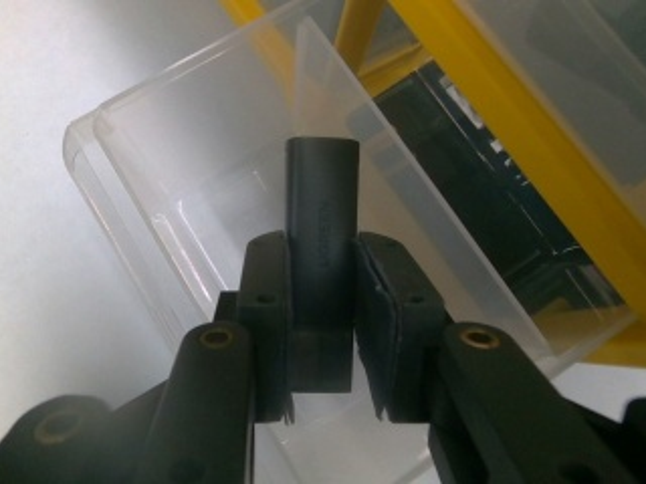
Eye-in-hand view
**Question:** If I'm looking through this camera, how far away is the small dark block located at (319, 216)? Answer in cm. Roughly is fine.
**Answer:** 10 centimeters

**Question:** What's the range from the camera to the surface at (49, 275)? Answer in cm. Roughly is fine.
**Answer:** 19 centimeters

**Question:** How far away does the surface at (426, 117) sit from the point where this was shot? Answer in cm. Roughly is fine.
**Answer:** 22 centimeters

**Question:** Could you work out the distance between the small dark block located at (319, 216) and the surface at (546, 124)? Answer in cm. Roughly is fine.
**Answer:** 6 centimeters

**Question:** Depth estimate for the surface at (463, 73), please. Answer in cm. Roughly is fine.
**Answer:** 11 centimeters

